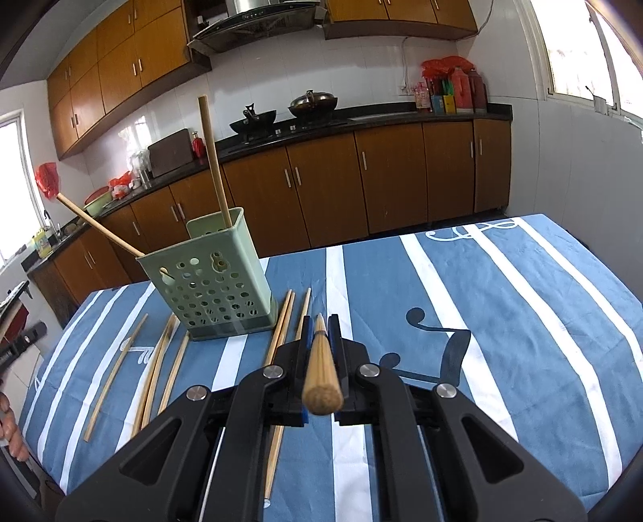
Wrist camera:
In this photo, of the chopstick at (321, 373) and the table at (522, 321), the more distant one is the table.
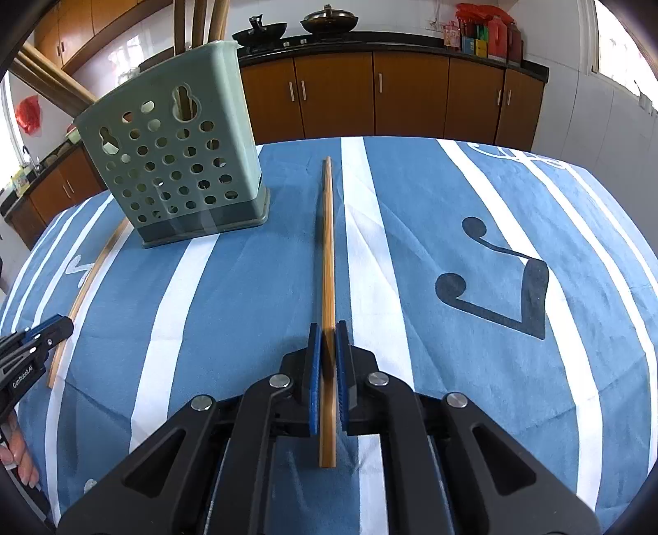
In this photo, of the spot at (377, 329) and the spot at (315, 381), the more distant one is the spot at (377, 329).
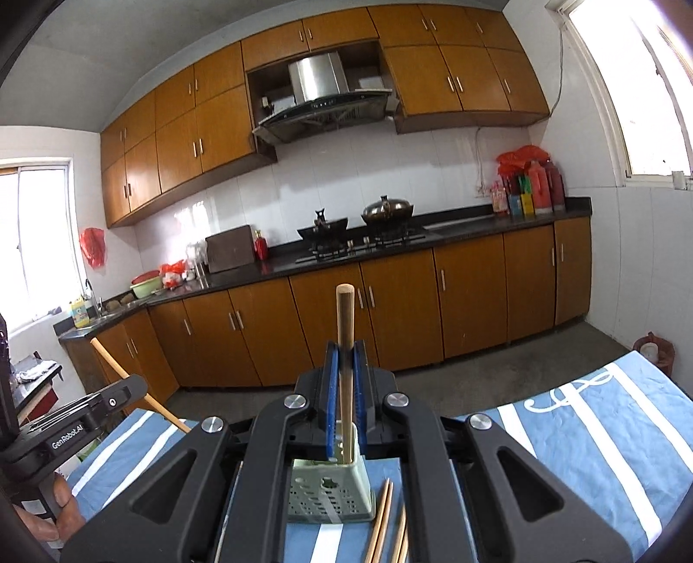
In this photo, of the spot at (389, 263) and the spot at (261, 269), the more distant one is the spot at (261, 269).
